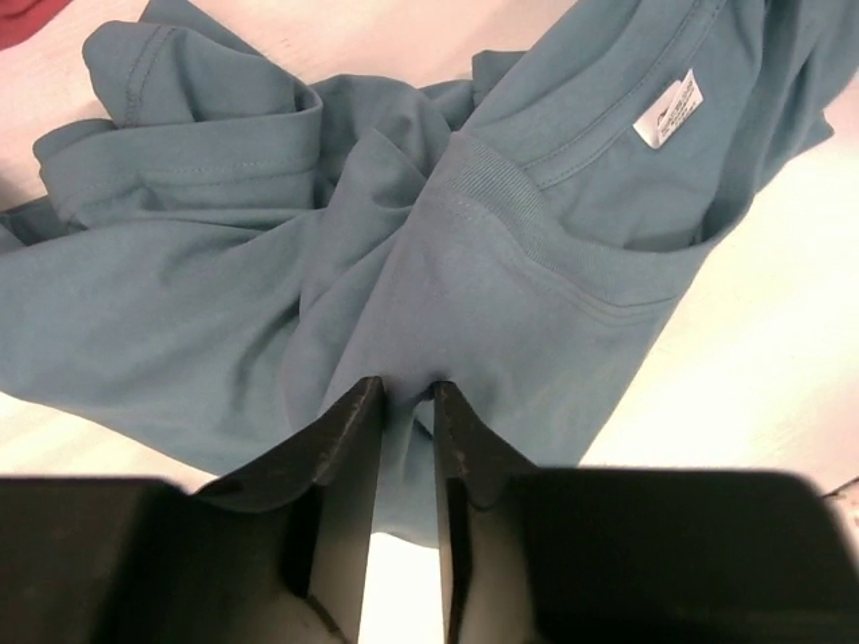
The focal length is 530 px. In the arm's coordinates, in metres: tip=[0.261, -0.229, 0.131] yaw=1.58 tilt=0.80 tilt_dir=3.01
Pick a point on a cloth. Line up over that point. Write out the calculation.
Cloth: at (251, 242)
Going straight down, the gripper lands at: (400, 380)
Error right in the picture ≈ -0.055 m
Error up in the picture ≈ 0.046 m
Picture right, in the arm's axes = (cos(yaw), sin(yaw)) = (cos(1.58), sin(1.58)) = (-0.009, 1.000)
Picture up, in the arm's axes = (-sin(yaw), cos(yaw)) = (-1.000, -0.009)
Move = error right × picture right + error up × picture up = -0.055 × (-0.009, 1.000) + 0.046 × (-1.000, -0.009) = (-0.046, -0.055) m
Target = tip + move = (0.261, -0.229) + (-0.046, -0.055) = (0.215, -0.284) m
Distance to move = √((-0.046)² + (-0.055)²) = 0.072 m
Lined up before the move (within 0.02 m)? 0.072 ≥ 0.02, so no
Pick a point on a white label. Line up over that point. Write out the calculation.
White label: at (681, 99)
Going straight down, the gripper lands at: (400, 380)
Error right in the picture ≈ 0.117 m
Error up in the picture ≈ 0.104 m
Picture right, in the arm's axes = (cos(yaw), sin(yaw)) = (cos(1.58), sin(1.58)) = (-0.009, 1.000)
Picture up, in the arm's axes = (-sin(yaw), cos(yaw)) = (-1.000, -0.009)
Move = error right × picture right + error up × picture up = 0.117 × (-0.009, 1.000) + 0.104 × (-1.000, -0.009) = (-0.105, 0.116) m
Target = tip + move = (0.261, -0.229) + (-0.105, 0.116) = (0.156, -0.113) m
Distance to move = √((-0.105)² + 0.116²) = 0.156 m
Lined up before the move (within 0.02 m)? 0.156 ≥ 0.02, so no
